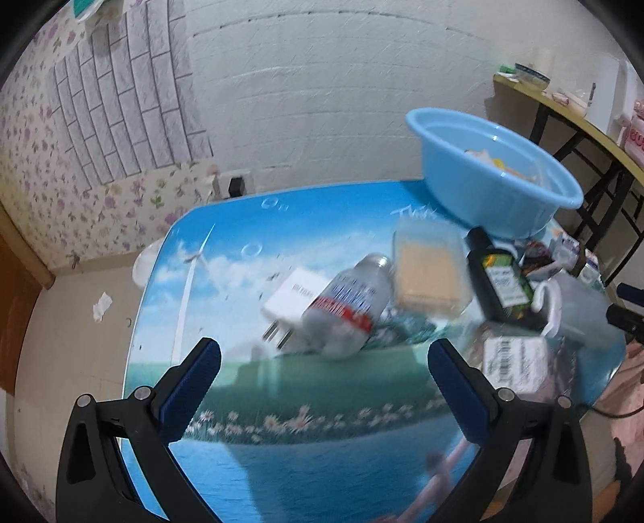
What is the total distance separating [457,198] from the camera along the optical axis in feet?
0.76

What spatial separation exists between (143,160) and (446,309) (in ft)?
3.00

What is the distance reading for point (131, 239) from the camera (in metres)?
0.86

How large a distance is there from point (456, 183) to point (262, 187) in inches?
26.53

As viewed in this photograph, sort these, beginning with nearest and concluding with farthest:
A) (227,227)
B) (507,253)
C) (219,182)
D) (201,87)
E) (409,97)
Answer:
1. (507,253)
2. (227,227)
3. (201,87)
4. (409,97)
5. (219,182)

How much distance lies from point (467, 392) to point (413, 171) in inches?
32.45

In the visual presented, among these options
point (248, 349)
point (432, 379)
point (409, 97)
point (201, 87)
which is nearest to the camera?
point (432, 379)

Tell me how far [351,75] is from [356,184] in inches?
17.68

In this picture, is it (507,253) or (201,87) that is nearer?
(507,253)

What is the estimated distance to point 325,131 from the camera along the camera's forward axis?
0.64 metres

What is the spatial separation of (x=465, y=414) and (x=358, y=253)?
0.18 m

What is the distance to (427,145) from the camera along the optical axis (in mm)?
227

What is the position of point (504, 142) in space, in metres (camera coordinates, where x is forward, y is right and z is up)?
(0.285, 0.298, 0.209)

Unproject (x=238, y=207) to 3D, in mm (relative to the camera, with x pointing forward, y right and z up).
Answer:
(291, -107, 78)

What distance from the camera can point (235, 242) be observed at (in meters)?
0.25

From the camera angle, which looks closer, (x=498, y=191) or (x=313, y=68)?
(x=498, y=191)

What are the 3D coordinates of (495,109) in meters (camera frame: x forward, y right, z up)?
(0.542, 0.572, 0.531)

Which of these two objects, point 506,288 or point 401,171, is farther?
point 401,171

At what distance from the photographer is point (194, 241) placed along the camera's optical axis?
0.836 ft

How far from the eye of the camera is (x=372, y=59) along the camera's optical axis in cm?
46.6

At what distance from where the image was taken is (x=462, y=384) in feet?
0.23

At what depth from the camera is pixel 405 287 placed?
0.17 metres

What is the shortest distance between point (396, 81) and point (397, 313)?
26.01 inches
